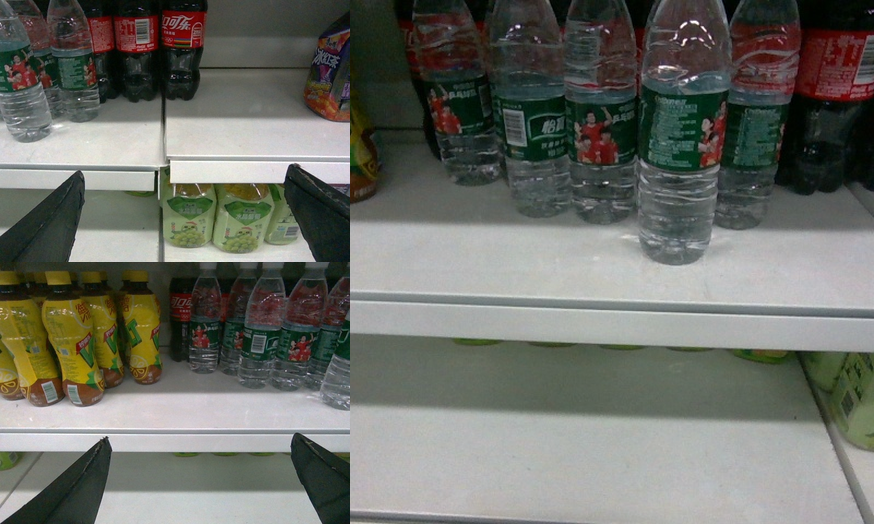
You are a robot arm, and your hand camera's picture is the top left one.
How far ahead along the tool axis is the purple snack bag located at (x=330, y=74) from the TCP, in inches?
Roughly 11.5 in.
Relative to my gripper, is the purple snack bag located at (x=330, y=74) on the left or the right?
Right, as far as I can tell.
